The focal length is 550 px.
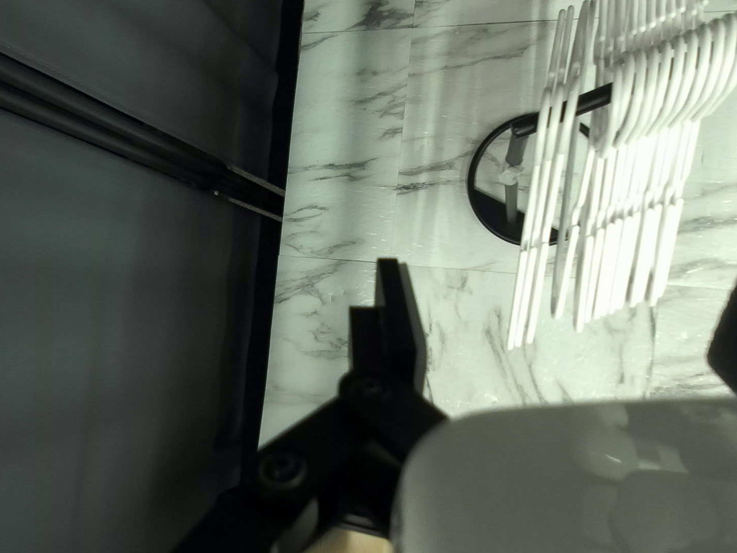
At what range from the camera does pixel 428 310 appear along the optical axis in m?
0.708

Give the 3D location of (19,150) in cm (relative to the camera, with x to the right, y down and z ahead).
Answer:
(-31.6, -11.4, 49.1)

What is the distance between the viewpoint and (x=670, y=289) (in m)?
0.644

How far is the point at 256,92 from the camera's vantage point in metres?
0.889

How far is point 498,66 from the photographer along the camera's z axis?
2.336 ft

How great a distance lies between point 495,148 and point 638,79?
0.366 meters

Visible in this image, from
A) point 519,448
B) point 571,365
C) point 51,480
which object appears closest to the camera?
point 519,448

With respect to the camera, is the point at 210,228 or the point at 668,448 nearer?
the point at 668,448

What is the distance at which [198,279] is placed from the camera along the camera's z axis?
779mm

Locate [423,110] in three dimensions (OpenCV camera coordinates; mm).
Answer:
(69, -212, 731)

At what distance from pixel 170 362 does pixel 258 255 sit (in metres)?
0.272

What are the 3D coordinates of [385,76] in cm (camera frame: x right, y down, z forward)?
(2.1, -26.2, 74.8)

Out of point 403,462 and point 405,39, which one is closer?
point 403,462

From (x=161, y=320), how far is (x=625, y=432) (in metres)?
0.687

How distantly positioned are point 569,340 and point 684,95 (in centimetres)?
37.9

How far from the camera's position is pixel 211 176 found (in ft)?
2.583

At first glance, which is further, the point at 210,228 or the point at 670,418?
the point at 210,228

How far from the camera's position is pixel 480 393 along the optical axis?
0.685 m

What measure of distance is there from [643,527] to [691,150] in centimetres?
40.4

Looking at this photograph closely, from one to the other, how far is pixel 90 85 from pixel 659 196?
1.726 ft

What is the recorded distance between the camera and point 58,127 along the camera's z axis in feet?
1.724

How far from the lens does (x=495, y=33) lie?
28.22 inches

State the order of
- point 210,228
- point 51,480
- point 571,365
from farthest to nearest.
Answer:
point 210,228, point 571,365, point 51,480
